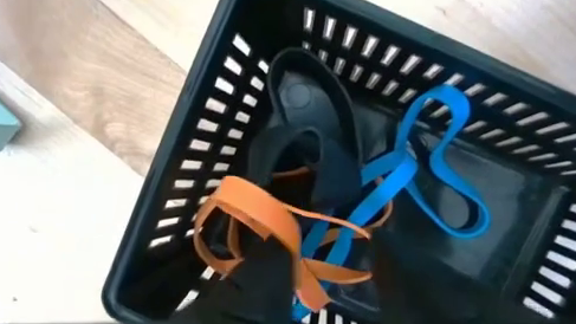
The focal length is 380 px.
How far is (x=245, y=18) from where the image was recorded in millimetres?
116

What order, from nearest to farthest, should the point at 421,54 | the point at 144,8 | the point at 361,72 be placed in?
the point at 421,54 → the point at 361,72 → the point at 144,8

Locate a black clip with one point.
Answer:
(308, 117)

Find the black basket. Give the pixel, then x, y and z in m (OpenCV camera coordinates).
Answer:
(538, 122), at (0.077, -0.012, 0.116)

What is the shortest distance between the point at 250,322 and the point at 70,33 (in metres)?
0.161

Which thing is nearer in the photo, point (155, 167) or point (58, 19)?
point (155, 167)

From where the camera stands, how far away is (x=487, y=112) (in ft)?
0.407

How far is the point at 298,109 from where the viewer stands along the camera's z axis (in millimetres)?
157

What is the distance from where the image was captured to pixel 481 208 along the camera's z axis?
0.489 ft

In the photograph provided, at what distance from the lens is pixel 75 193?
6.68 inches

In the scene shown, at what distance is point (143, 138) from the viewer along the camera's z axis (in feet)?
0.547

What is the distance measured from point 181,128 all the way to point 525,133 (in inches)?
4.36

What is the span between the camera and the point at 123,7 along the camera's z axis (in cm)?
16.6

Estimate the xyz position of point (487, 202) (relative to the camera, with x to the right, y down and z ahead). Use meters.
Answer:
(0.082, 0.017, 0.154)

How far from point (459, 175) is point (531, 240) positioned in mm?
40

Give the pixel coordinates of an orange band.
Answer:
(270, 213)

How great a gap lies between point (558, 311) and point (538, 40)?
0.105 meters

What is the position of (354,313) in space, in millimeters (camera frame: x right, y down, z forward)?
(28, 63, 156)

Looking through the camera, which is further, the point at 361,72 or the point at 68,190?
the point at 68,190

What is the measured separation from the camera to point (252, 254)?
0.277 ft

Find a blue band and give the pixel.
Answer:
(397,179)
